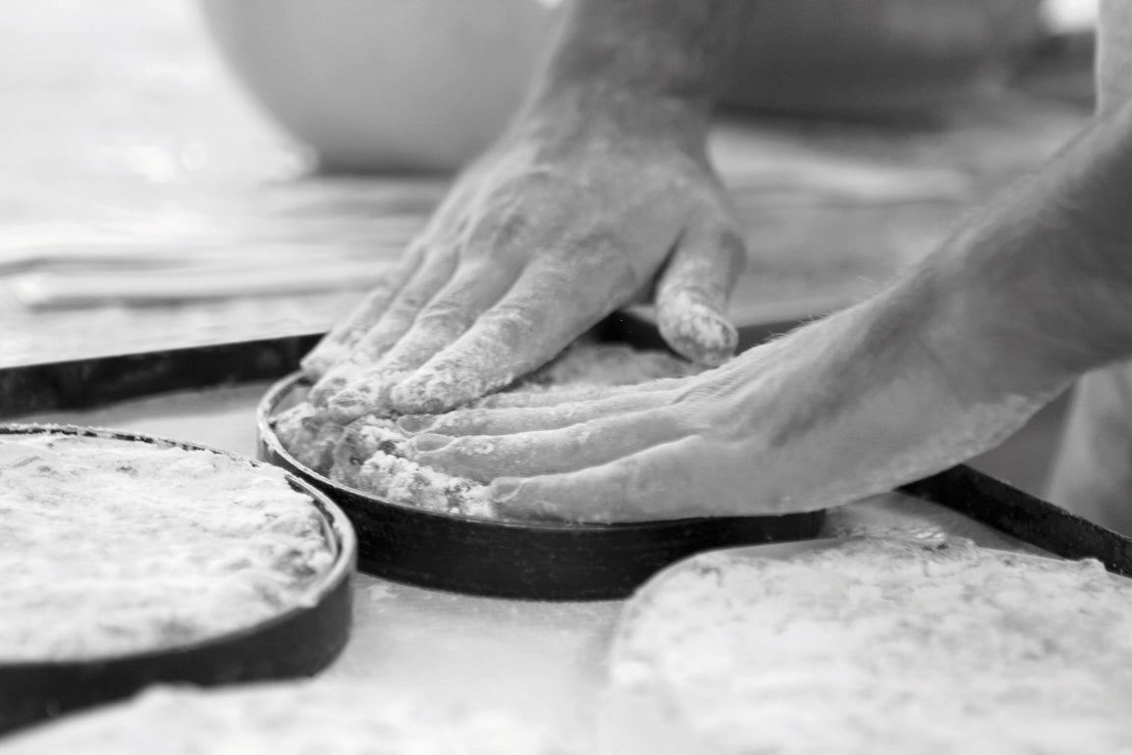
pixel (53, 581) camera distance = 65.4 centimeters.
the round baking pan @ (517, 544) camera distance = 71.4 centimeters.
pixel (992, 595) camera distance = 69.5 centimeters.
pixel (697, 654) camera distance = 64.3 centimeters.
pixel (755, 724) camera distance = 60.7 centimeters.
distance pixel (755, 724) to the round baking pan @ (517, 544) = 13.7 centimeters.
